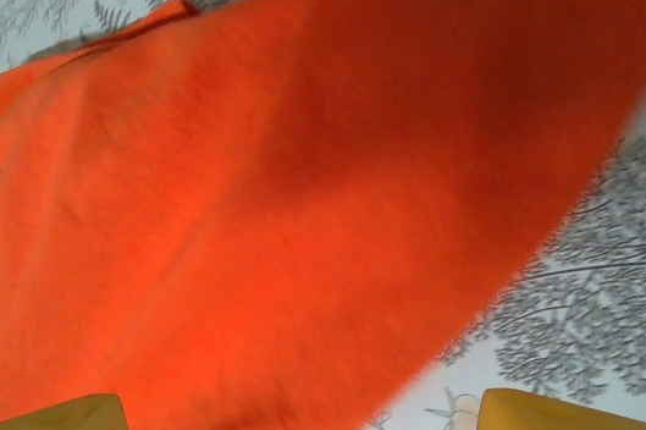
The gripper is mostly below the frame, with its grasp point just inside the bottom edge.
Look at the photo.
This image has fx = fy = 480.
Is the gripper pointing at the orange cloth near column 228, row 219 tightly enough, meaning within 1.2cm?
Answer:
No
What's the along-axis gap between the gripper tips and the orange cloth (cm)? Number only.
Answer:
9.8
